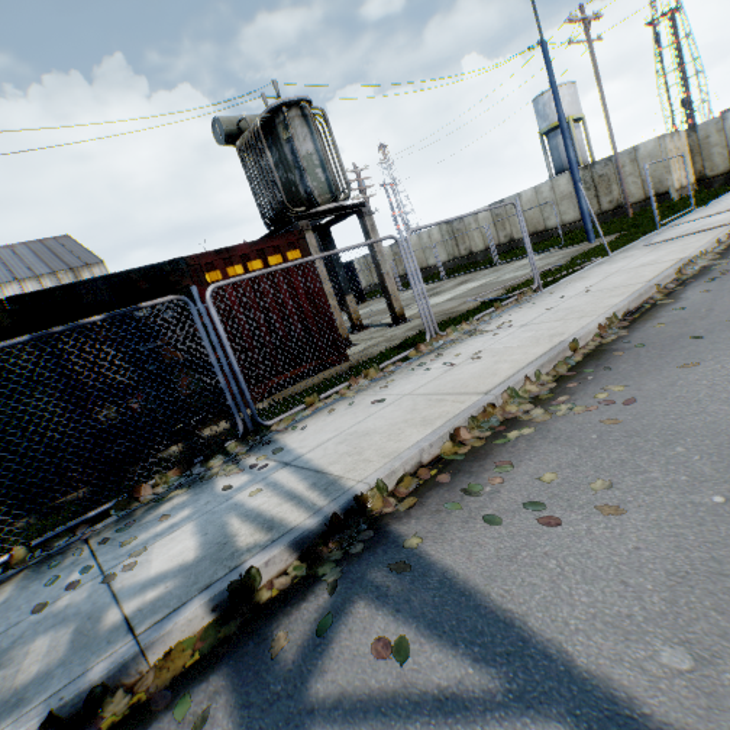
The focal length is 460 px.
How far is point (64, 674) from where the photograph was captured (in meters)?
2.89

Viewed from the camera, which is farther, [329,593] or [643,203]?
[643,203]

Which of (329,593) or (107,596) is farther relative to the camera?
(107,596)

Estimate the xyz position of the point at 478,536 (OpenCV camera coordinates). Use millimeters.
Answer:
(757, 1132, 3044)

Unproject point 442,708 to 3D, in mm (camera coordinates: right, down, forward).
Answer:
(338, 1477, 2000)

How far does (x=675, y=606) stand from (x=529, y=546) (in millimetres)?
835

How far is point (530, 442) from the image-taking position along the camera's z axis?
13.3 feet

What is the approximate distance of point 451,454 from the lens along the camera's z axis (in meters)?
4.36

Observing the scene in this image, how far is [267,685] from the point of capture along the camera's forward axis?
2.49 metres

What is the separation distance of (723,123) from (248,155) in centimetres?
2531

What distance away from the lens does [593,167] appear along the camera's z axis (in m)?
25.7

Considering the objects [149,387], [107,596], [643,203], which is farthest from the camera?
[643,203]

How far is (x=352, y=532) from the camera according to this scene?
365cm

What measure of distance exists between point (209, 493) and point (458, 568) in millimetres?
3206

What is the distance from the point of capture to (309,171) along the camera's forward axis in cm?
1224

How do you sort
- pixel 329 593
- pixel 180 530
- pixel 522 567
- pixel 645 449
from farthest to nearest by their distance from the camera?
1. pixel 180 530
2. pixel 645 449
3. pixel 329 593
4. pixel 522 567

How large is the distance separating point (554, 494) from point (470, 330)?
565cm

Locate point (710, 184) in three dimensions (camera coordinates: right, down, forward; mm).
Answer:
(19127, -9971, 24503)

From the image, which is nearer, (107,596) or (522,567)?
(522,567)

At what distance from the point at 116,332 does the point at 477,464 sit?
6.44 m

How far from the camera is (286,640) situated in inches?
109

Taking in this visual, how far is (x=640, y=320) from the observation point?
253 inches

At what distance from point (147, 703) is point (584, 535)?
267 centimetres
